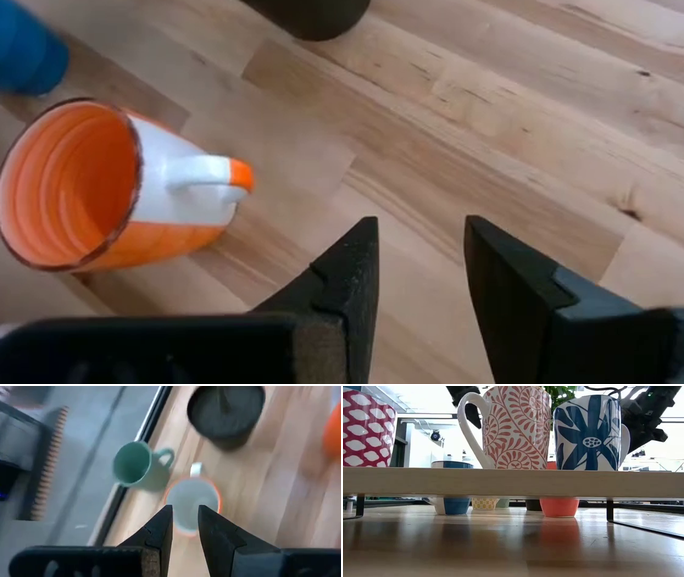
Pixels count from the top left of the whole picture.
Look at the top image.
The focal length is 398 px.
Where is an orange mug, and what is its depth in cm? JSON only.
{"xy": [74, 189], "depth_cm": 23.0}
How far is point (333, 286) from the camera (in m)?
0.067
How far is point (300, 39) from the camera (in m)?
0.304
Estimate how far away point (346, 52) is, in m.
0.296
